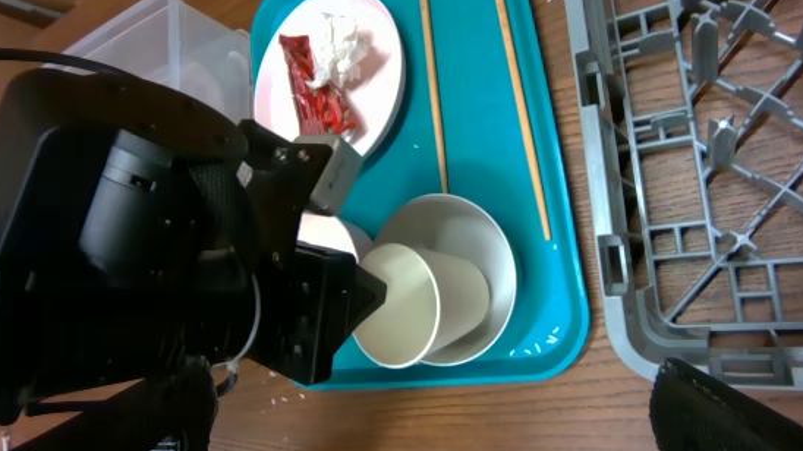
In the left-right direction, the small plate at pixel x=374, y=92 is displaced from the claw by 2.1 in left.
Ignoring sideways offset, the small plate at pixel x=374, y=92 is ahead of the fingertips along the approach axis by 14.3 in.
